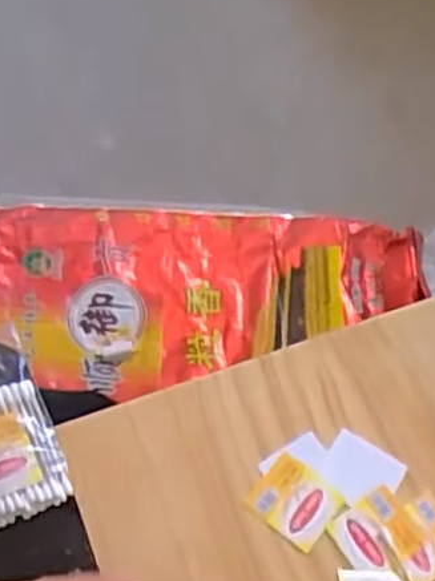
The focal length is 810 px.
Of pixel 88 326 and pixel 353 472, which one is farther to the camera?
pixel 88 326

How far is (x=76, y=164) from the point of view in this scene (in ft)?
4.225

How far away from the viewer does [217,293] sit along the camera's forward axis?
1.123 meters

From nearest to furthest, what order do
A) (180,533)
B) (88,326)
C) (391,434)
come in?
(180,533) → (391,434) → (88,326)

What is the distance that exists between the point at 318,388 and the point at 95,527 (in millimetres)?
153

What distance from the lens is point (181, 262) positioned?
114.6cm

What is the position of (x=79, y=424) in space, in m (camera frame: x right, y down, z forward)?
(-0.078, 0.076, 0.456)

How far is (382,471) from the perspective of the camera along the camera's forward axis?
456mm

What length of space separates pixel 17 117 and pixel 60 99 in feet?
0.221

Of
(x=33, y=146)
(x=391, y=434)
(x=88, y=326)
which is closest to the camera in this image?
(x=391, y=434)

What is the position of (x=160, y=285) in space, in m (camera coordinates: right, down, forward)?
(-0.078, -0.007, 1.100)

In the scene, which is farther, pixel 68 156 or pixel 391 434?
pixel 68 156

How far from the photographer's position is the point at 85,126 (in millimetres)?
1243

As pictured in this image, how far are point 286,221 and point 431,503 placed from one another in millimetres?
753

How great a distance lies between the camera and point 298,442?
46.2 centimetres

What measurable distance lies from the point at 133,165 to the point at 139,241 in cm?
23.1

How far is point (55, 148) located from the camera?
1.255 meters

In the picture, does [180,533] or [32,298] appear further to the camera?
[32,298]

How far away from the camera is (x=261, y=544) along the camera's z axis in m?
0.428

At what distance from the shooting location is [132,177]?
4.361 ft

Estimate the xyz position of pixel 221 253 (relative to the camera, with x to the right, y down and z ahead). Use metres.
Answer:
(0.006, -0.053, 1.160)

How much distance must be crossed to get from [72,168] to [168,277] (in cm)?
27.8

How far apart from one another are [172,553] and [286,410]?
10.9 cm
